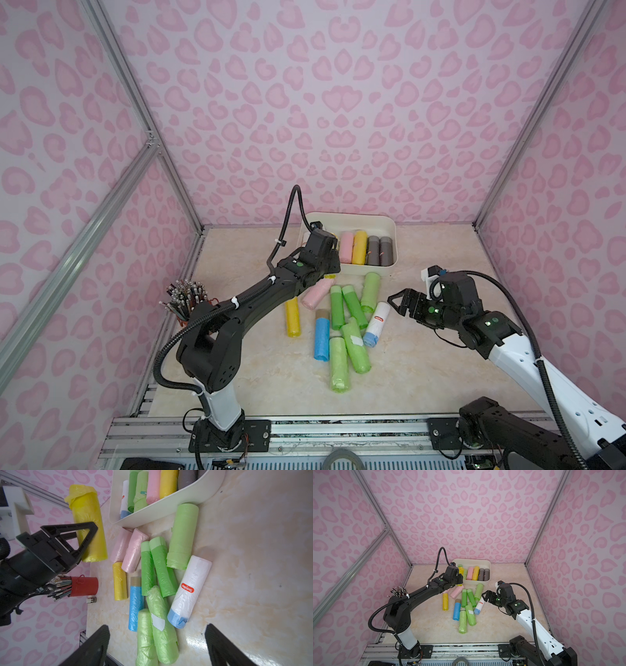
For the storage box at [169, 507], what's the left/right correction for the gripper?
A) 3.2 centimetres left
B) 3.2 centimetres right
B
For the roll at [88, 512], what's the left/right correction for the gripper?
A) 12.7 centimetres left
B) 12.7 centimetres right
A
vertical offset, wrist-cam image, gripper line to the roll at [88, 512]
A) 8.4 centimetres down
B) 8.4 centimetres up
B
